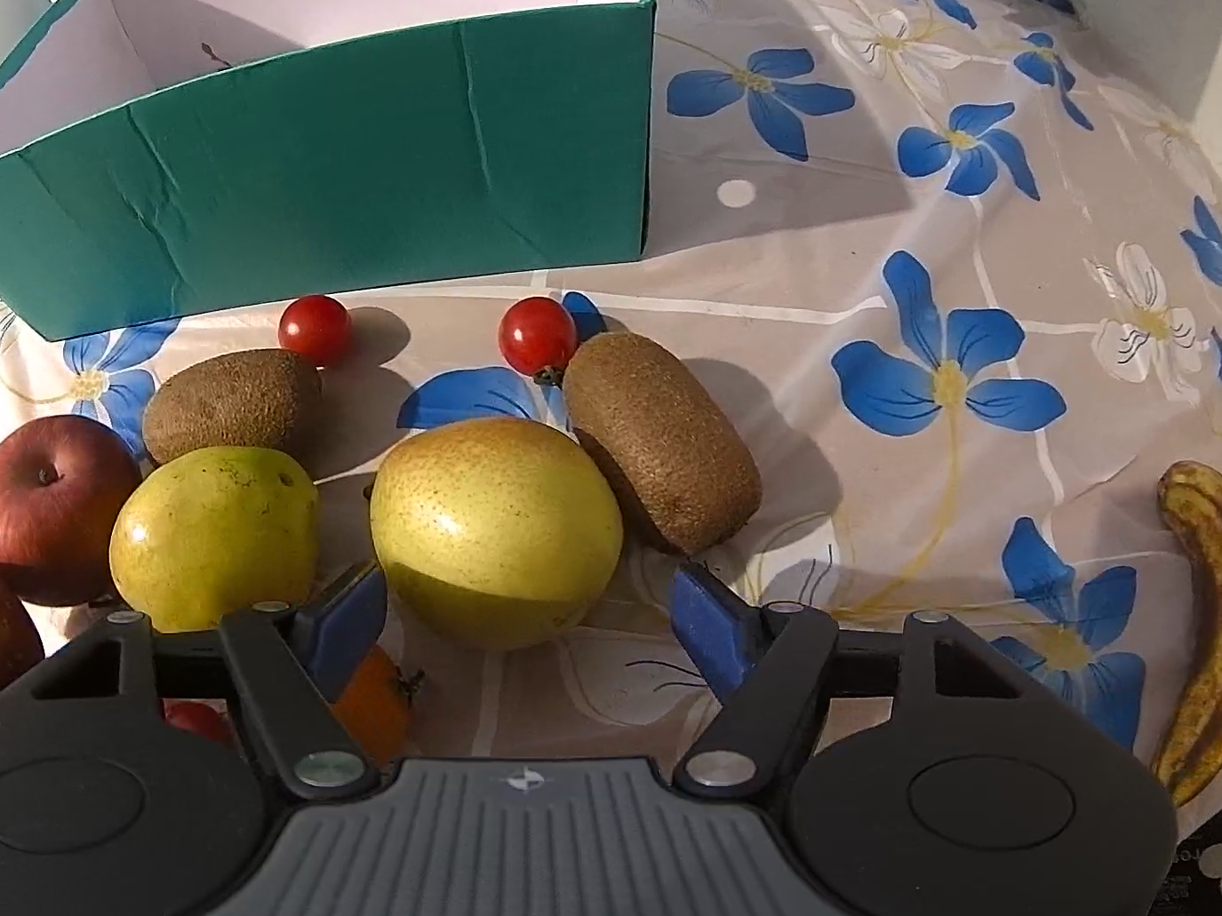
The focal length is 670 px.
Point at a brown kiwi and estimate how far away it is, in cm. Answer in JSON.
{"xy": [683, 477], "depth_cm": 16.5}
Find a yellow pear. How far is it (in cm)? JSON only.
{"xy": [496, 525], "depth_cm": 14.9}
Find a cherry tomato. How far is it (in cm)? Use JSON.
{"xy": [313, 325], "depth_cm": 22.0}
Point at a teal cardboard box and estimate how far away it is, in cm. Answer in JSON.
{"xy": [382, 76], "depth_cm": 16.3}
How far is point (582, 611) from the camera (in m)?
0.158
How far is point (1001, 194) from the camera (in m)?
0.241
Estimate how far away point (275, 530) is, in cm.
15.8
